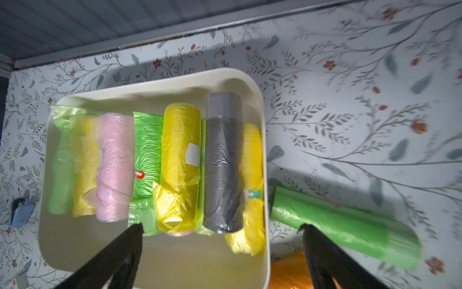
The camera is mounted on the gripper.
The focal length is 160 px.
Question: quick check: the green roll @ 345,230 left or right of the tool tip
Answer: Right, that's it.

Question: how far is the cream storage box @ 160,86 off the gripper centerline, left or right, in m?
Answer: It comes to 0.093 metres to the left.

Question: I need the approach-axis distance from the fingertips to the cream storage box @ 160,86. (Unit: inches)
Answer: That'd be 7.0 inches.

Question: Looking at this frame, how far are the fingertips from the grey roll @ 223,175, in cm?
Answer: Around 8.1 centimetres to the grey roll @ 223,175.

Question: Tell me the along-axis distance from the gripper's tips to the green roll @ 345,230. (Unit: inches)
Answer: Roughly 2.4 inches ahead of the tips.

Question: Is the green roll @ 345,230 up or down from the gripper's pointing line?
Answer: The gripper should go down.

